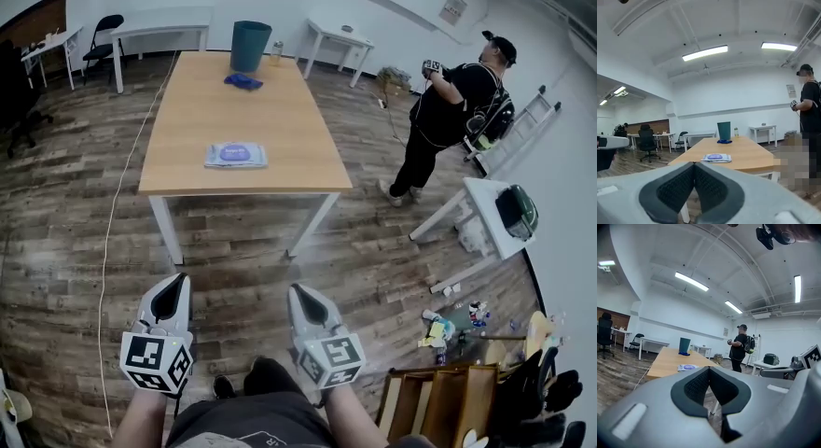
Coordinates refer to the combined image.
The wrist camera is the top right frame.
which nearer the spot at <704, 128> or the pack at <716, 157> - the pack at <716, 157>
depth to the spot at <687, 114> - 3.43 m
the spot at <755, 135> z distance from camera - 2.58 m
further back: the spot at <739, 69> or the spot at <725, 140> - the spot at <739, 69>
the spot at <735, 100> vs the spot at <728, 136> closest - the spot at <728, 136>
the spot at <735, 100> ↔ the pack at <716, 157> distance - 2.93 m
